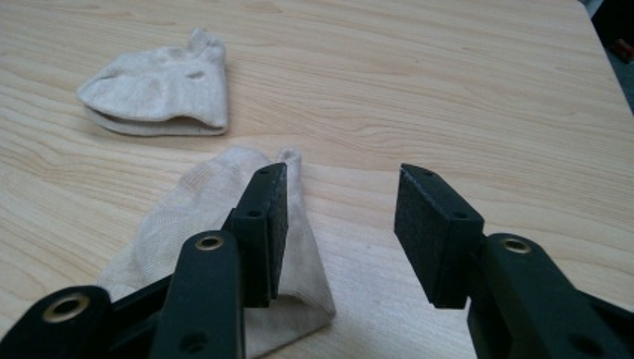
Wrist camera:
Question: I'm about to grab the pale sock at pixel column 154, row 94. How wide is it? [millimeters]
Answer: Approx. 82 mm

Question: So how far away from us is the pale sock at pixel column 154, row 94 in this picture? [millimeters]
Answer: Approx. 193 mm

